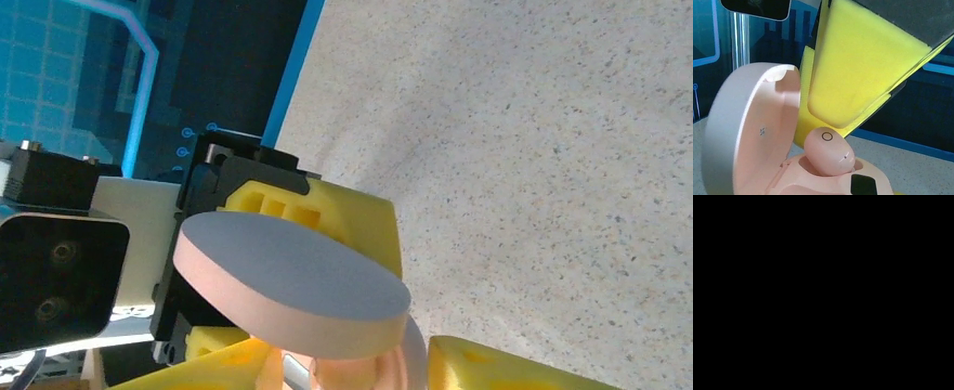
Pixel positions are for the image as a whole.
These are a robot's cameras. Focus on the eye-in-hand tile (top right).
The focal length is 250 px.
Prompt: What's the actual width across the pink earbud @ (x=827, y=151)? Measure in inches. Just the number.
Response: 0.6

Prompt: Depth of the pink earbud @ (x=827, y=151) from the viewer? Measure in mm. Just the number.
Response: 84

